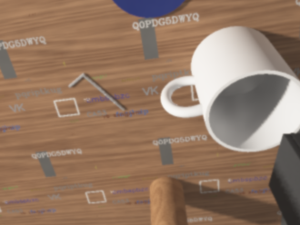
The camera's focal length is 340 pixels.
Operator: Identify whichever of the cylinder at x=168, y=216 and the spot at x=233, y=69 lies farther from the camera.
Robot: the cylinder at x=168, y=216
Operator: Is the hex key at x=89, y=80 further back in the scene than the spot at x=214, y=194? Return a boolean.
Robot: false
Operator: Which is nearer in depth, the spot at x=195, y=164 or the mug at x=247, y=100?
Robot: the mug at x=247, y=100
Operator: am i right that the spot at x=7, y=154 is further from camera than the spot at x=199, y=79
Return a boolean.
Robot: true
